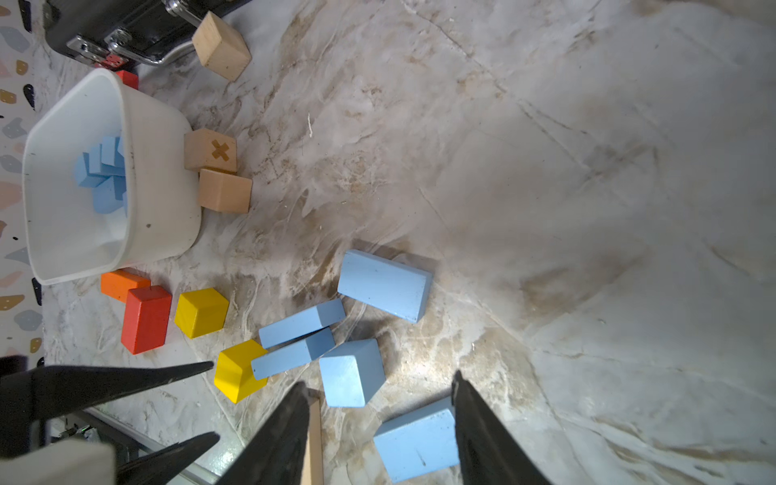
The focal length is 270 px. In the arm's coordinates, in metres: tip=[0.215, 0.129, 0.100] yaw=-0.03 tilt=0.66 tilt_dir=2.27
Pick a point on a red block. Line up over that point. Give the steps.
Red block: pixel (146, 314)
Where the gripper would land: (446, 328)
Gap right in the picture ≈ -0.309 m
Gap up in the picture ≈ -0.022 m (measured in the arm's xy plane; from this camera angle, the point appears above the landing spot)
Picture right, in the arm's axes = (cos(yaw), sin(yaw)) = (cos(-0.03), sin(-0.03)) = (1.000, -0.030)
Picture up, in the arm's axes = (-sin(yaw), cos(yaw)) = (0.030, 1.000)
Move = gap right · picture right + gap up · picture up = -0.309 · (1.000, -0.030) + (-0.022) · (0.030, 1.000) = (-0.310, -0.013) m
Target = tip + move = (0.215, 0.129) + (-0.310, -0.013) = (-0.095, 0.116) m
Length of the move = √((-0.310)² + (-0.013)²) = 0.310 m
Already lined up (within 0.02 m)? 0.310 ≥ 0.02, so no
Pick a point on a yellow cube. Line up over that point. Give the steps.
Yellow cube: pixel (235, 381)
Where the gripper would land: (446, 328)
Gap right in the picture ≈ -0.158 m
Gap up in the picture ≈ -0.054 m
Picture right, in the arm's axes = (cos(yaw), sin(yaw)) = (cos(-0.03), sin(-0.03)) = (1.000, -0.030)
Picture up, in the arm's axes = (-sin(yaw), cos(yaw)) = (0.030, 1.000)
Move = gap right · picture right + gap up · picture up = -0.158 · (1.000, -0.030) + (-0.054) · (0.030, 1.000) = (-0.160, -0.049) m
Target = tip + move = (0.215, 0.129) + (-0.160, -0.049) = (0.055, 0.080) m
Length of the move = √((-0.160)² + (-0.049)²) = 0.167 m
Already lined up (within 0.02 m)? 0.167 ≥ 0.02, so no
